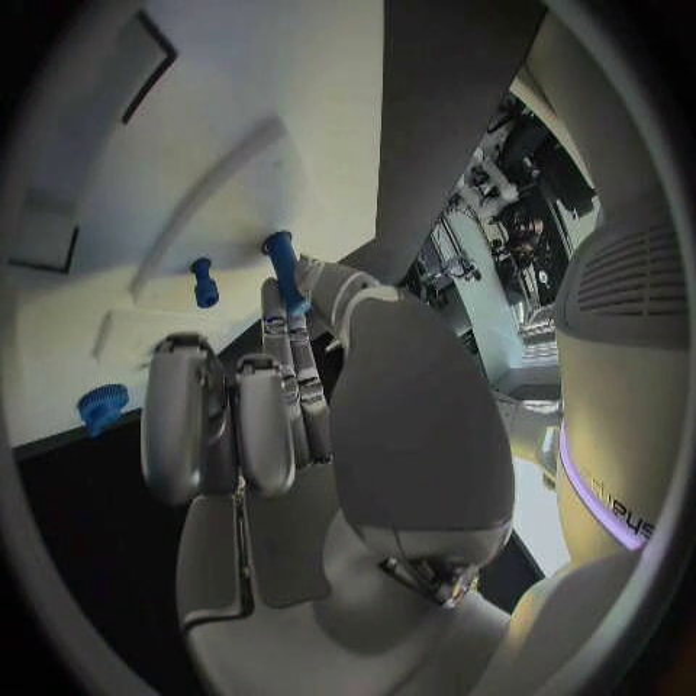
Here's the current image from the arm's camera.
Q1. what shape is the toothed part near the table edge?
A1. It's round, with teeth around its rim.

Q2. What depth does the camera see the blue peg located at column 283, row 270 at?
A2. Depth: 11.0 cm.

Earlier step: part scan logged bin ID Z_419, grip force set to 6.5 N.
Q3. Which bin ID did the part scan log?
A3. The part scan logged bin ID Z_419.

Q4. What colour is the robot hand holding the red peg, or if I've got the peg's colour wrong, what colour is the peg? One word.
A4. Blue

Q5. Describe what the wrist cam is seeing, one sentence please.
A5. A grey robotic hand is reaching toward a pale work surface with a few blue parts on it, with part of the robot's body and some cluttered equipment off to the right.

